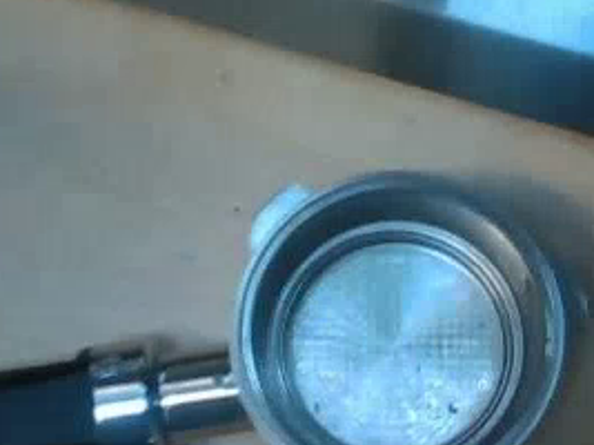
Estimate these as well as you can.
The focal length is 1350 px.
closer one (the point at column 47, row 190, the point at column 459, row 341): point at column 459, row 341
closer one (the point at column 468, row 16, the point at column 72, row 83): point at column 468, row 16
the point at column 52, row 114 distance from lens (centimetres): 29.8
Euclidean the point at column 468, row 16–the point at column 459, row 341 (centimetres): 6.0
